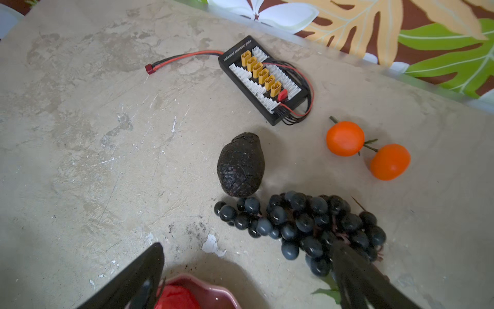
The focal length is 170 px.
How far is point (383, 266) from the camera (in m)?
0.203
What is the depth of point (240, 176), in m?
0.188
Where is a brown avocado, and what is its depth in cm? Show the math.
Position in the image: (240, 164)
Edge pixels: (233, 138), (248, 196)
Size in the image = √((248 − 233)² + (196 − 138)²) = 60 px
Actual size ≈ 6.8 cm
Depth = focal length × actual size ÷ size in the image = 170 × 6.8 ÷ 60 = 19.3 cm
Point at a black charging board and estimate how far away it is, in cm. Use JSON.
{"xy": [263, 80], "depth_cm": 26.2}
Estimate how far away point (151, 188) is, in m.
0.245
